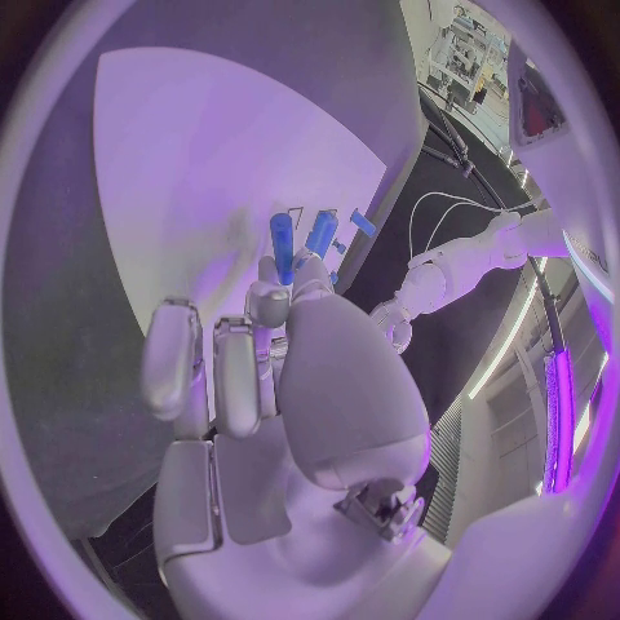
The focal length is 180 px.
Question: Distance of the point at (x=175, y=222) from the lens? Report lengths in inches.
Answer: 2.9 in

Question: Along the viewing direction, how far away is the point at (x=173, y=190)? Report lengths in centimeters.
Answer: 6.4 cm

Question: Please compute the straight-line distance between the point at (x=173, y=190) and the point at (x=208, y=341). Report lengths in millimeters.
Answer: 122 mm

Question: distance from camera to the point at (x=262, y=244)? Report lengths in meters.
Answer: 0.146 m

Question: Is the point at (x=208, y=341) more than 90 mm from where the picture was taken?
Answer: yes

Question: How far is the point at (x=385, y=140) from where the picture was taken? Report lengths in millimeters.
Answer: 211 mm

